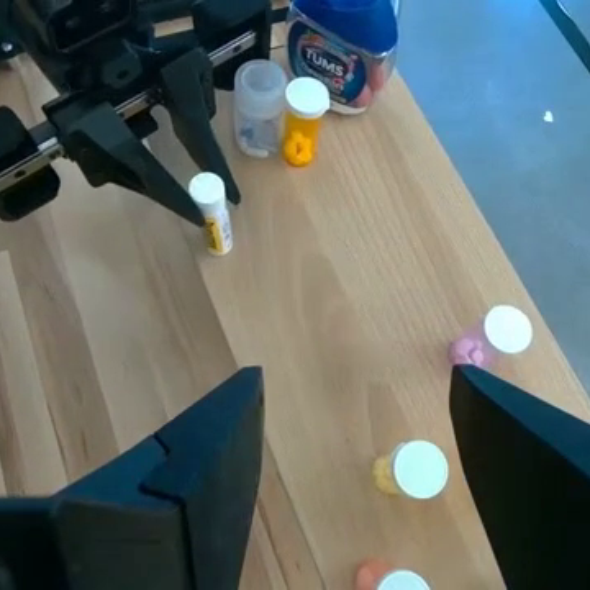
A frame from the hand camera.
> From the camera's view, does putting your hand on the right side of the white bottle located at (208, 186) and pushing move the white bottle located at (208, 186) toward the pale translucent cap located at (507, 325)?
No
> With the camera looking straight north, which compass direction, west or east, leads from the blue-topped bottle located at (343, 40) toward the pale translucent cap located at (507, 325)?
East
